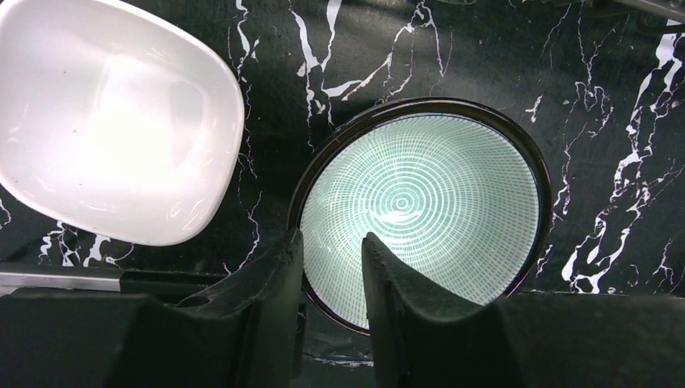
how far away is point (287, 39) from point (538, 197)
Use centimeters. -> 14.5 cm
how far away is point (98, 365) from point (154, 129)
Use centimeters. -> 18.6 cm
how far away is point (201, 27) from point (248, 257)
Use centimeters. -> 13.9 cm
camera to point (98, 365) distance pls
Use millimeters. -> 30 mm
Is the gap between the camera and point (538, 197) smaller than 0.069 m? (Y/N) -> N
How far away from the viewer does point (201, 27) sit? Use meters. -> 0.178 m
